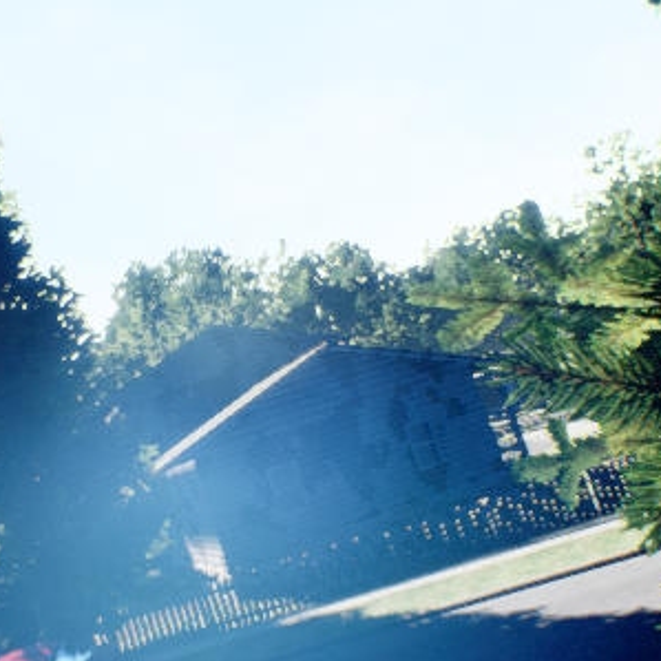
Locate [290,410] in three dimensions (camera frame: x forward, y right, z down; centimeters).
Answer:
(2230, -136, 259)

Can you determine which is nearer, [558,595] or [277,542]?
[558,595]

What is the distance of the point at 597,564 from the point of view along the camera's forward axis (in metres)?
14.5

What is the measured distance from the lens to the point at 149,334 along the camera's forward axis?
64.7m

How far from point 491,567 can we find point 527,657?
5.49 meters

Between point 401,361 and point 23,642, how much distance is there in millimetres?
14556

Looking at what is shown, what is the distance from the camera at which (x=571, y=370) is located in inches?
62.0

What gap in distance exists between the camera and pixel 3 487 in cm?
1594

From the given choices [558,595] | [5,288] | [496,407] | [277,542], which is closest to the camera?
[558,595]

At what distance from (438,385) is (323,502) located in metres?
5.79

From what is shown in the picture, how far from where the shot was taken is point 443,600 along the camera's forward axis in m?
14.5

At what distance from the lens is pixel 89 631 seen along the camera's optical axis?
15.4 meters

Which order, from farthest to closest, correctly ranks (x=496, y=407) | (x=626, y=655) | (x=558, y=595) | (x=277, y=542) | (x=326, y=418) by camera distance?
(x=496, y=407), (x=326, y=418), (x=277, y=542), (x=558, y=595), (x=626, y=655)

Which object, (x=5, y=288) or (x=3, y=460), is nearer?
(x=3, y=460)

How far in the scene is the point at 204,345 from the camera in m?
32.1

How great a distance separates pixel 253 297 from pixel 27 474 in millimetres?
45648

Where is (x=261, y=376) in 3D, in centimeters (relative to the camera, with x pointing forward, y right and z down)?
(3290, -335, 227)

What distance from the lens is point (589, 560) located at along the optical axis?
14674 millimetres

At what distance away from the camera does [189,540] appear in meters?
23.9

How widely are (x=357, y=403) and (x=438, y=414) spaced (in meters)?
2.96

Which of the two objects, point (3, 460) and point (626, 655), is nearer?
point (626, 655)

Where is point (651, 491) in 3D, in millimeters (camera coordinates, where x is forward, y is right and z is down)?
(1524, 619, 331)

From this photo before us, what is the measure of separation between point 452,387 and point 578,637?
1412cm
